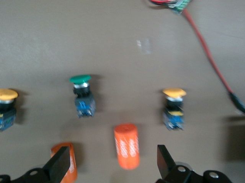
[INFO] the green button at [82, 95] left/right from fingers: 6.7 cm left
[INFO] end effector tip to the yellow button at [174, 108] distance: 16.5 cm
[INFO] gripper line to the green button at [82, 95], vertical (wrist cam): 4.8 cm up
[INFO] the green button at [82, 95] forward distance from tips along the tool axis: 11.9 cm
